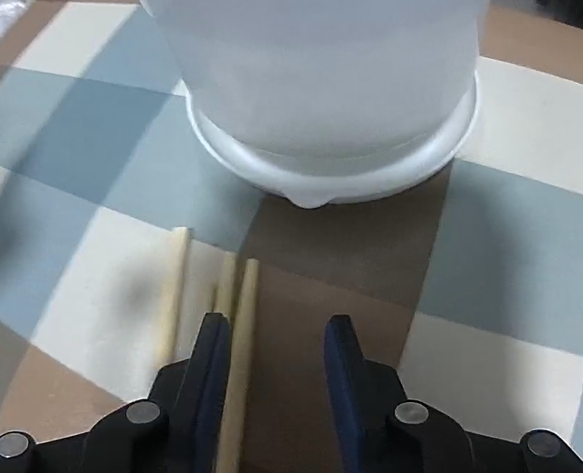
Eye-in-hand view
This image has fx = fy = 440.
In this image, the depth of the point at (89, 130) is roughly 18.9 cm.
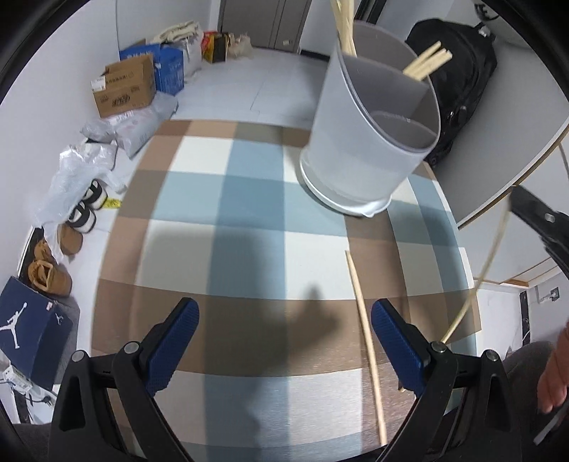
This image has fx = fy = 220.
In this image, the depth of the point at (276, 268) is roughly 18.6 cm.
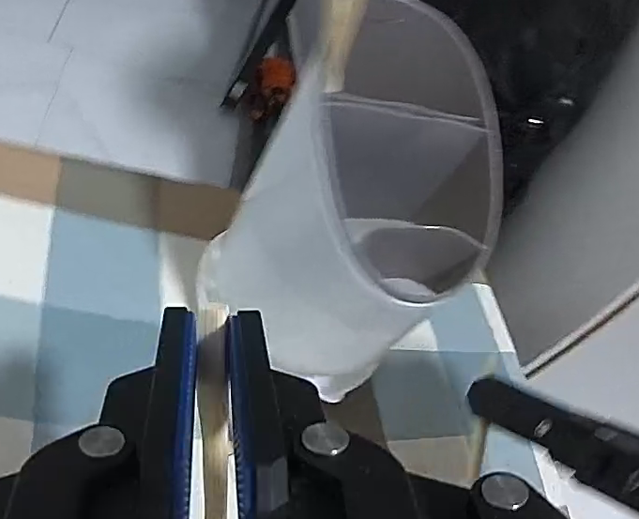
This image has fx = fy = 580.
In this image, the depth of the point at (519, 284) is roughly 57.3 cm.
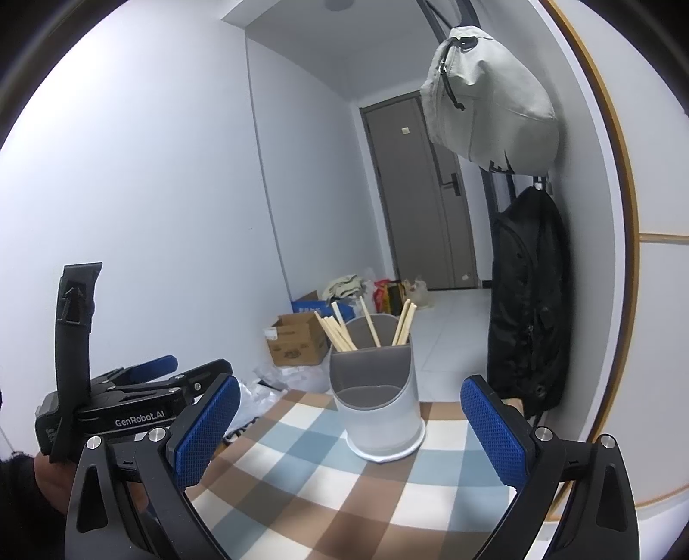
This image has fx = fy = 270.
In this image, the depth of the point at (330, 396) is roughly 49.7 cm.
